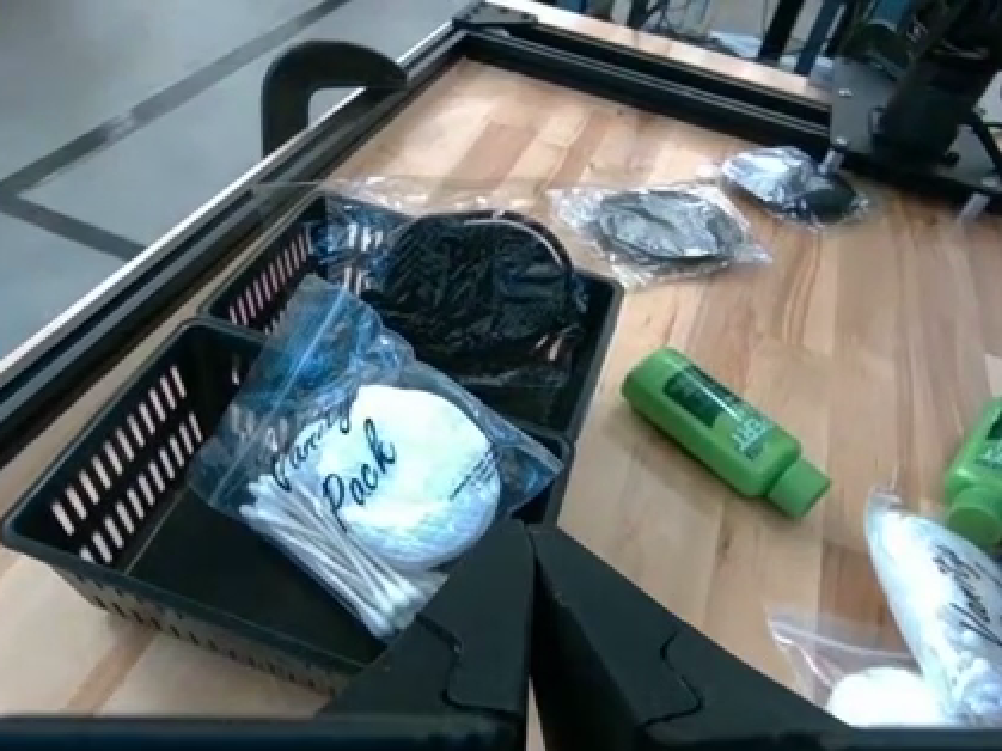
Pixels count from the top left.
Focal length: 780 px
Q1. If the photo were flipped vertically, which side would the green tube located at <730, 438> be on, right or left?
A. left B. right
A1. B

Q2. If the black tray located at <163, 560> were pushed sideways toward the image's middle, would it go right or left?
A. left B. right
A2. B

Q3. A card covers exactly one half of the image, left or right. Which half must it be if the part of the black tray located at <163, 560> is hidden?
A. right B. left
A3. B

